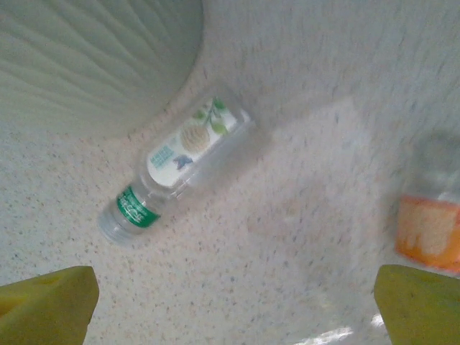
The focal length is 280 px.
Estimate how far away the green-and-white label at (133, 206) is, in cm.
23.4
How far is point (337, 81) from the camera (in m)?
0.238
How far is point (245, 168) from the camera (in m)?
0.255
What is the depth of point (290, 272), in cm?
23.9
